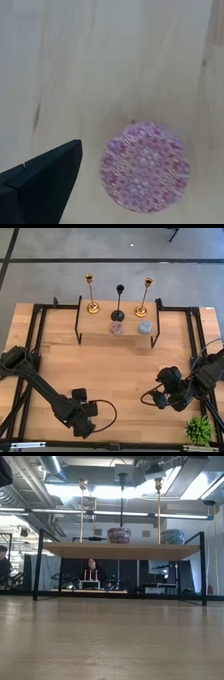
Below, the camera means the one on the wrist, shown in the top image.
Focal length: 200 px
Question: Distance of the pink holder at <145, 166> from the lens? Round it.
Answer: 14 centimeters

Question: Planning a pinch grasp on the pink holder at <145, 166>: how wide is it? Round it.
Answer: 6 centimeters

